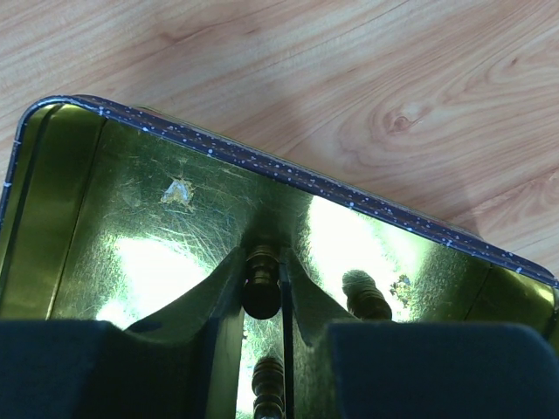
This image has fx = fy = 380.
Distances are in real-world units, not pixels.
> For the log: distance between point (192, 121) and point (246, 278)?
66 mm
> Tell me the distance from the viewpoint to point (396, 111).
149 mm
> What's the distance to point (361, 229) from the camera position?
154 mm
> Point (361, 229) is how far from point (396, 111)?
49 mm
